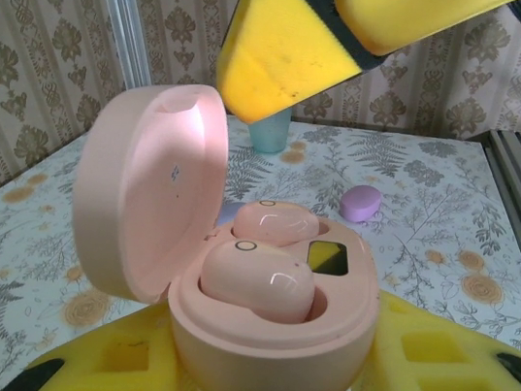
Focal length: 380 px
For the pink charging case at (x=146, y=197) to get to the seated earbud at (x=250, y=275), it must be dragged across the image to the right.
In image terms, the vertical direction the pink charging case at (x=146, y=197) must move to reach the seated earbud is down.
